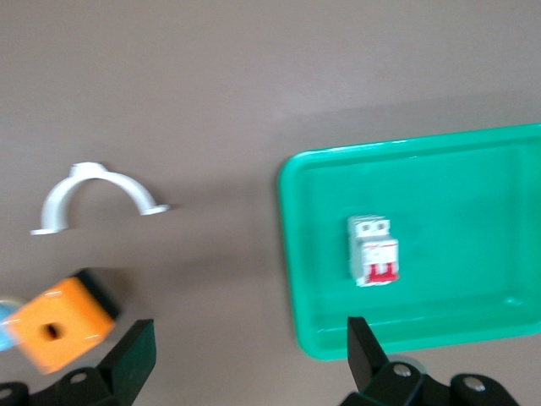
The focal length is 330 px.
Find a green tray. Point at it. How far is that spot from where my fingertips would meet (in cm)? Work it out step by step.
Where the fingertips would meet: at (251, 323), depth ≈ 16.4 cm
Green tray: at (459, 194), depth ≈ 40.1 cm
Forward = object depth − fingertip depth = 40.1 − 16.4 = 23.7 cm
Right of the fingertips ≈ 24.2 cm
Down from the fingertips ≈ -7.1 cm
Distance = √(forward² + right² + down²) = √(23.7² + 24.2² + (-7.1)²) = 34.6 cm
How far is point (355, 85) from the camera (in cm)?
37.5
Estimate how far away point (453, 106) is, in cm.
38.2
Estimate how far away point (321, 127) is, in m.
0.383
